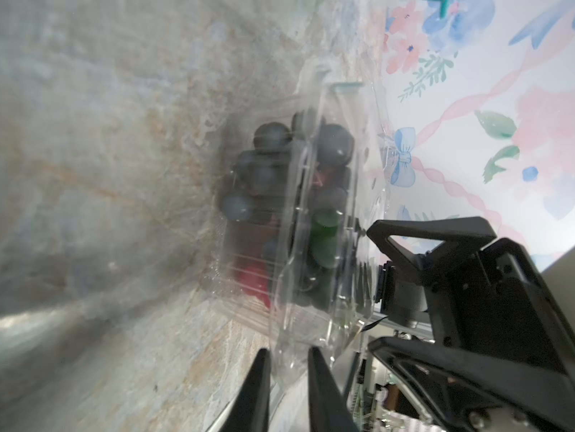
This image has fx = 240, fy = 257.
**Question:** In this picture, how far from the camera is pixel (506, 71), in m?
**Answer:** Approx. 0.509 m.

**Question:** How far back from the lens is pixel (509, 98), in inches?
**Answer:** Approx. 20.2 in.

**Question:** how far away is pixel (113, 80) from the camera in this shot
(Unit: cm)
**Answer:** Approx. 8.4 cm.

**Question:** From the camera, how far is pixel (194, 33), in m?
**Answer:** Approx. 0.110 m.

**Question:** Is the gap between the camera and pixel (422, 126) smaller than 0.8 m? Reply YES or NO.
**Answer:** YES.

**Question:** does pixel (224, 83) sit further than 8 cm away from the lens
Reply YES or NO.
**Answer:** YES.

